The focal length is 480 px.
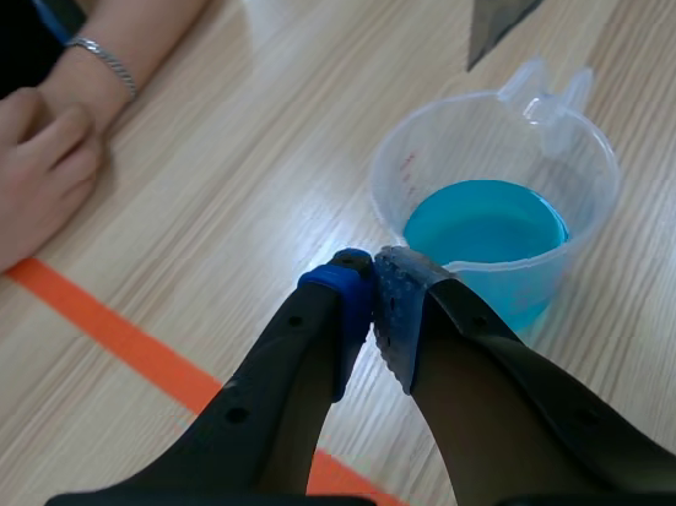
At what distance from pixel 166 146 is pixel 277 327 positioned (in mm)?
329

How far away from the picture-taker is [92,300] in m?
0.310

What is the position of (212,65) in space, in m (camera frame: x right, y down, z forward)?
(-0.111, -0.168, 0.427)

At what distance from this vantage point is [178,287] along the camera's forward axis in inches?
11.85

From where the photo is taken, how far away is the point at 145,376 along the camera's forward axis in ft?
0.890

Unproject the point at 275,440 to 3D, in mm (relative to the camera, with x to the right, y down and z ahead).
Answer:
(-8, 25, 65)

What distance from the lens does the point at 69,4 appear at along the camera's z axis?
49.8cm

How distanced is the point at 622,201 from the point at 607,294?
0.198 feet

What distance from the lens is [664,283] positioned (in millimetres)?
236

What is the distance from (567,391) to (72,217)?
0.372 m

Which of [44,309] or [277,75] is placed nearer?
[44,309]

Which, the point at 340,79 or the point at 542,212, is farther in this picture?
the point at 340,79

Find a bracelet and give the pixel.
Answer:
(113, 65)

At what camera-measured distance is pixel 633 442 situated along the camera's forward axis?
0.205 feet

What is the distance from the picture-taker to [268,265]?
29.5 centimetres

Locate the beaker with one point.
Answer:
(497, 208)

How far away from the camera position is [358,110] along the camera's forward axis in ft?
1.154

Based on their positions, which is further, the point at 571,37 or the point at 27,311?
the point at 571,37

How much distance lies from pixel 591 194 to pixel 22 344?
332 mm
